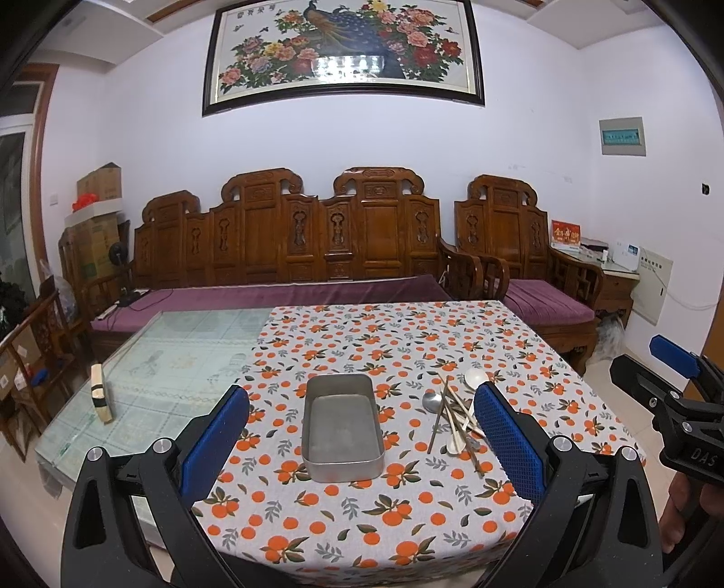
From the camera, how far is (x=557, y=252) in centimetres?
143.6

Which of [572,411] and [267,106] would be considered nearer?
[572,411]

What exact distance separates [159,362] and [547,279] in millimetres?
2068

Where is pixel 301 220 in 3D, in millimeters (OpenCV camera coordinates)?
(-346, -508, 1527)

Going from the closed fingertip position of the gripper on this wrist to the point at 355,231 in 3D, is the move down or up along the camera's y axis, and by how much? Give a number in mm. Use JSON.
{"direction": "up", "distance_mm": 469}

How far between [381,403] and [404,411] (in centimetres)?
4.9

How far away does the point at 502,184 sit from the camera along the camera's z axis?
1476mm

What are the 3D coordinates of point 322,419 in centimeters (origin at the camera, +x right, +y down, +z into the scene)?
(-7.2, 20.6, 48.5)

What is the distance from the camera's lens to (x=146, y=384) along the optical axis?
53.7 cm

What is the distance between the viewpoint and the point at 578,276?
1253 millimetres

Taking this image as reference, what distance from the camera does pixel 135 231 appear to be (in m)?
1.479

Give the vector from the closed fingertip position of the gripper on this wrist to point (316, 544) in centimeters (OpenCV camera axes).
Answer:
(-5.9, 27.3, 13.0)

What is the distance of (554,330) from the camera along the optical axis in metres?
1.087

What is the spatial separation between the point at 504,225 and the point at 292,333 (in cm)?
146.2

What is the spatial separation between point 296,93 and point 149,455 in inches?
72.11

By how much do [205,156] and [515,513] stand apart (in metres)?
2.093

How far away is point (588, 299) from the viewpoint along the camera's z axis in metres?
1.164

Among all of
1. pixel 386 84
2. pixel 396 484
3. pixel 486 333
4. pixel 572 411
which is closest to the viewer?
pixel 396 484

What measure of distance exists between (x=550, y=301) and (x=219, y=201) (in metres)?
2.005

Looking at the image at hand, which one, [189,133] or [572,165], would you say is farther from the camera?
[572,165]

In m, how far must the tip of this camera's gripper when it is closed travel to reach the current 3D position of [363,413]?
0.403

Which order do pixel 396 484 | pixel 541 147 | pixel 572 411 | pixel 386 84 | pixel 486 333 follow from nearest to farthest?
1. pixel 396 484
2. pixel 572 411
3. pixel 486 333
4. pixel 386 84
5. pixel 541 147

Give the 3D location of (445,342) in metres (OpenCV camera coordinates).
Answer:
(0.226, 0.094, 0.728)

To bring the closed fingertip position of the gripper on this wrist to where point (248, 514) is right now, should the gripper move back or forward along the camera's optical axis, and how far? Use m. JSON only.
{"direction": "forward", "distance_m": 0.162}

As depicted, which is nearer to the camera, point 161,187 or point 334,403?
point 334,403

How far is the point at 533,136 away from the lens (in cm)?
136.7

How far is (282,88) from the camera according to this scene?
125.1cm
